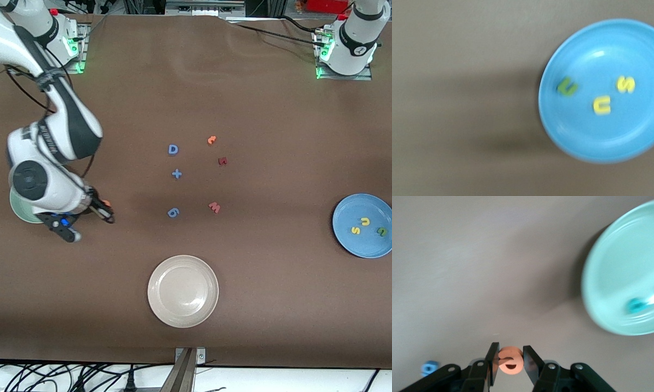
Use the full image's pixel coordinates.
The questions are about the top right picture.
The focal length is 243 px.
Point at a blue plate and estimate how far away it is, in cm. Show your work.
Position in the image: (612, 130)
Endpoints: (611, 19), (611, 162)
Apparent size = 162 − 19 = 143 px
Actual size ≈ 19.8 cm
Distance from the camera = focal length × actual size / apparent size = 243 × 19.8 / 143 = 33.6 cm
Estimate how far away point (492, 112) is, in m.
0.362
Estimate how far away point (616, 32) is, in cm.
30.9
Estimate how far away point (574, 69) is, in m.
0.330
